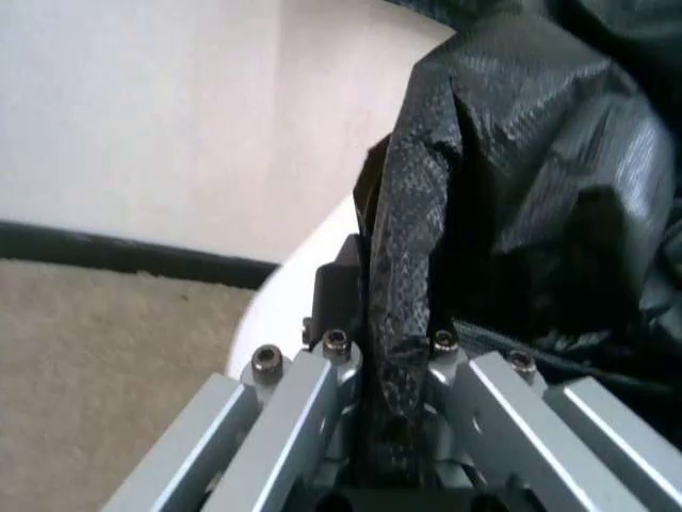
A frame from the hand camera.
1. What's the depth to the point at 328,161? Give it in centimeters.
51.9
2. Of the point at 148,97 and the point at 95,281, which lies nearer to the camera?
point at 148,97
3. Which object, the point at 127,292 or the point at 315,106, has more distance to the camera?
point at 127,292
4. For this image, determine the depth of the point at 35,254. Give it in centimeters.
51.6
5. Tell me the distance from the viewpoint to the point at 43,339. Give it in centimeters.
45.7
